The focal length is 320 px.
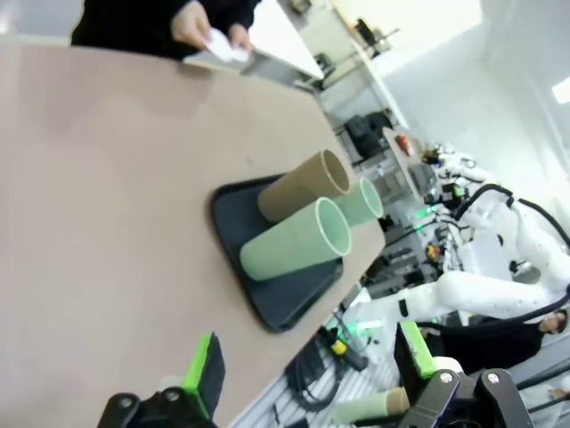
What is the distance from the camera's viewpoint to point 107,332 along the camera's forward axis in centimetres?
30.0

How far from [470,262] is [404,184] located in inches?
31.29

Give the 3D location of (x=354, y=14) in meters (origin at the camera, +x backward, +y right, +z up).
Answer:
(-3.723, 0.929, 2.754)

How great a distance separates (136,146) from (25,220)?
0.20m

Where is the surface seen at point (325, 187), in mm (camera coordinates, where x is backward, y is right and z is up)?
(-514, 64, 49)

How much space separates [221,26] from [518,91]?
14.396 feet

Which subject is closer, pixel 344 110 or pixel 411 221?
pixel 411 221

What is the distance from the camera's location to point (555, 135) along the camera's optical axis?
303.2cm

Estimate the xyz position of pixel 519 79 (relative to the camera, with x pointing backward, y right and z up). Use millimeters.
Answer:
(-3168, 3068, 1815)

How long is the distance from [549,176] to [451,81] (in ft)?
6.14

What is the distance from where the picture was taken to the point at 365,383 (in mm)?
922

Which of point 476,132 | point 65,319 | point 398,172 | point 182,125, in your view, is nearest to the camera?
point 65,319

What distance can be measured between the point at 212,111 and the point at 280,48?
656 mm

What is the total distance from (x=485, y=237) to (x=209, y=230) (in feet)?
7.64

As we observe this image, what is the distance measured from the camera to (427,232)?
2.18 metres

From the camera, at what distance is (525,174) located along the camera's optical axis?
3.49 metres

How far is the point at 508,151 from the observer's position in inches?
140.38

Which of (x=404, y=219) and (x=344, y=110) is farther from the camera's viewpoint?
(x=344, y=110)

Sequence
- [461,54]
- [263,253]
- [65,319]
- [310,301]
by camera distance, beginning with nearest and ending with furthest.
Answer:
[65,319] < [263,253] < [310,301] < [461,54]

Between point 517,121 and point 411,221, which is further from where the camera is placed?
point 517,121

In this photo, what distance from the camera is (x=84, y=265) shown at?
0.31 m

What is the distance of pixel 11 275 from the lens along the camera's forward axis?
23.5cm

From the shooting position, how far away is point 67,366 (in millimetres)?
247
